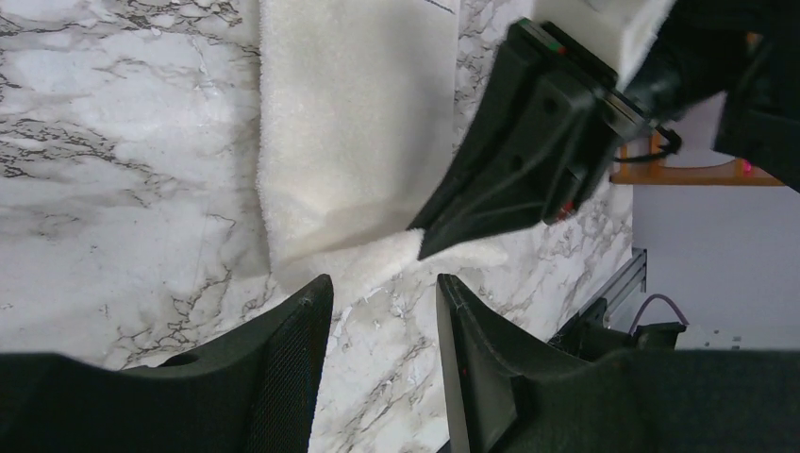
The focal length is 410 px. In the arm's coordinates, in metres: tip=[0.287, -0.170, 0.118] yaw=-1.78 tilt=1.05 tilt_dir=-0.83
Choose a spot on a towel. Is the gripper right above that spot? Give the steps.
Towel: at (359, 54)
Where the gripper would land: (248, 253)
Error right in the picture ≈ 0.071 m
Error up in the picture ≈ 0.119 m
Picture right, in the arm's axes = (cos(yaw), sin(yaw)) = (cos(-1.78), sin(-1.78)) = (-0.208, -0.978)
Picture up, in the arm's axes = (-sin(yaw), cos(yaw)) = (0.978, -0.208)
Move = error right × picture right + error up × picture up = 0.071 × (-0.208, -0.978) + 0.119 × (0.978, -0.208) = (0.102, -0.094) m
Goal = tip + move = (0.287, -0.170) + (0.102, -0.094) = (0.389, -0.264) m
Distance to move = √(0.102² + (-0.094)²) = 0.139 m
Lined up (within 0.02 m)? 0.139 ≥ 0.02, so no
